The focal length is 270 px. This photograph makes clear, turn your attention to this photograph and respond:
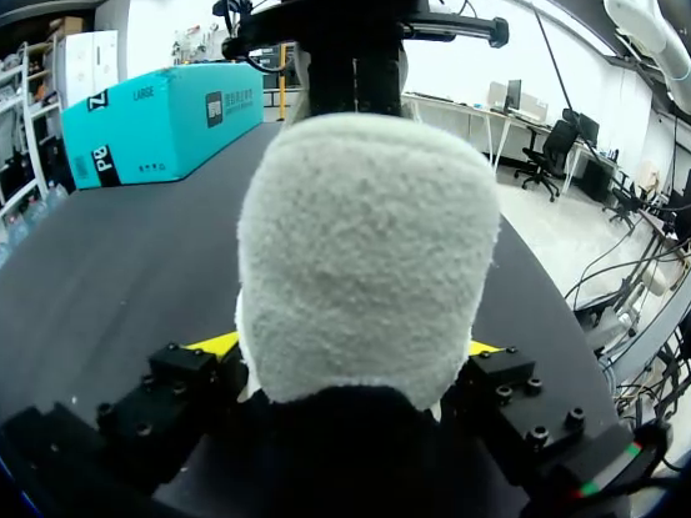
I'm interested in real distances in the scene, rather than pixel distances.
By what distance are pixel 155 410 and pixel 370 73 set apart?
0.146 metres

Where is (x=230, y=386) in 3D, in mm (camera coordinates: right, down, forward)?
(-40, 46, 79)

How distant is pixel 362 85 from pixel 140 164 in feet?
1.127

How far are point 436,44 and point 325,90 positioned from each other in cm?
324.4

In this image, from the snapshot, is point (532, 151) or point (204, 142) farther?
point (532, 151)

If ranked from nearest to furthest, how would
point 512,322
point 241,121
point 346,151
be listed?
point 346,151, point 512,322, point 241,121

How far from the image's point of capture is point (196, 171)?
31.7cm

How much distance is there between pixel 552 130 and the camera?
1.875m

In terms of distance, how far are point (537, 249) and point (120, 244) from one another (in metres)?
2.118

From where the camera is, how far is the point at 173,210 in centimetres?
23.5

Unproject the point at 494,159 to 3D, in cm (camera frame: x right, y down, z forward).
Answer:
(187.5, -121.8, 274.6)

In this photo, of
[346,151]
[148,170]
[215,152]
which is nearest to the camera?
[346,151]

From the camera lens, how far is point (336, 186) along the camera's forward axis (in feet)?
0.151

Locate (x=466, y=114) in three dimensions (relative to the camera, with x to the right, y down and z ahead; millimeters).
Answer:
(1478, -1716, 2576)

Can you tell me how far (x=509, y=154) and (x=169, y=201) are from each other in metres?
3.716

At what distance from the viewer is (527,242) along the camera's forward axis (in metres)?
1.595

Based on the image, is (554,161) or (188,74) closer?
(188,74)

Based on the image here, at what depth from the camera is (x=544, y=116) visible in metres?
2.404

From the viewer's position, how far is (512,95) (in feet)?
6.826

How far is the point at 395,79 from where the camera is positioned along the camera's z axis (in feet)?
0.321

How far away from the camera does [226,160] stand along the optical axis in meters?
0.354

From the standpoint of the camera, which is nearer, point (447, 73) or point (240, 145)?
point (240, 145)

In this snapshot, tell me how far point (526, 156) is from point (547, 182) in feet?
2.186
